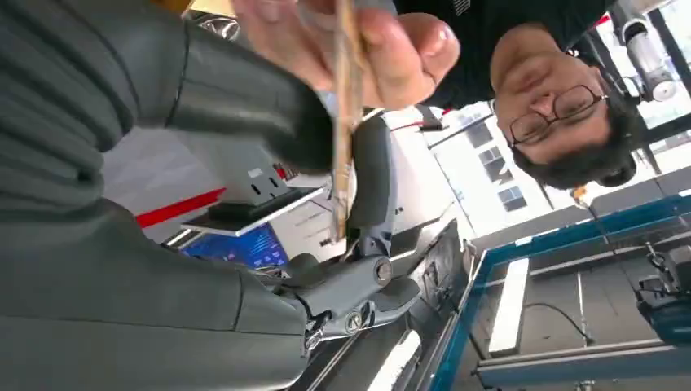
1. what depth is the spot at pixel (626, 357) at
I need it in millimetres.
1836 millimetres.
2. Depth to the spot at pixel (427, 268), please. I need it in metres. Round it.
3.07 metres.
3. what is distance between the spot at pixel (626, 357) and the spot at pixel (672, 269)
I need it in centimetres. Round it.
57 centimetres.
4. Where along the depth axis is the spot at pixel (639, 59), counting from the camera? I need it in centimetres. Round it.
143 centimetres.
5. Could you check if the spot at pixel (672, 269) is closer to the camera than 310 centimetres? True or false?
True.
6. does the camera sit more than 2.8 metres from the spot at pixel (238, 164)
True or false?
False.
